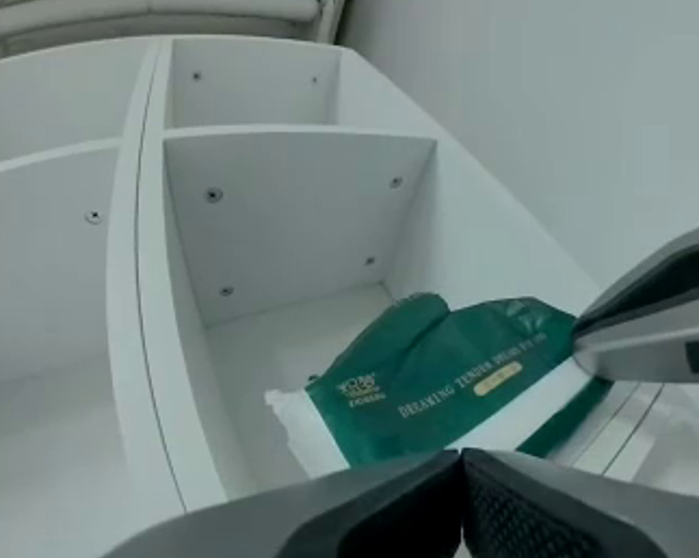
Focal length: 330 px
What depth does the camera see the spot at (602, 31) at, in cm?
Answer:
The spot at (602, 31) sits about 36.3 cm away.
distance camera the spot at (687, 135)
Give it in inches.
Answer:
Somewhere near 11.3 in.
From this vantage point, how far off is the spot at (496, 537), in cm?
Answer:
About 7.4 cm from the camera.
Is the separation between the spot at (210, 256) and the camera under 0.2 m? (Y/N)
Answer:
N.
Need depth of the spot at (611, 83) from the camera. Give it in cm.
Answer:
37.6 cm from the camera.
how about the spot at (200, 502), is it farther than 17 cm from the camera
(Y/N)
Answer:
N.
